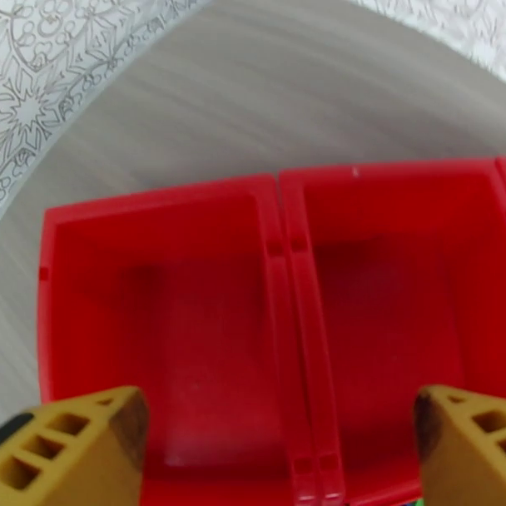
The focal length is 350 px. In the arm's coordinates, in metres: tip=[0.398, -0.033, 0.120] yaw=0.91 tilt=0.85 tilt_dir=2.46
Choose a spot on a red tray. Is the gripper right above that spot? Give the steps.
Red tray: at (281, 346)
Spot straight below the gripper: (277, 403)
Offset right in the image: about 0.001 m
Offset up in the image: about 0.023 m
Image right, in the arm's axes = (cos(yaw), sin(yaw)) = (cos(0.91), sin(0.91)) = (0.614, 0.790)
Image up, in the arm's axes = (-sin(yaw), cos(yaw)) = (-0.790, 0.614)
Move = offset right * image right + offset up * image up = 0.001 * (0.614, 0.790) + 0.023 * (-0.790, 0.614) = (-0.018, 0.015) m
Goal = tip + move = (0.398, -0.033) + (-0.018, 0.015) = (0.380, -0.018) m
Distance to move = sqrt((-0.018)^2 + 0.015^2) = 0.023 m
Lined up (within 0.02 m)? 0.023 >= 0.02, so no
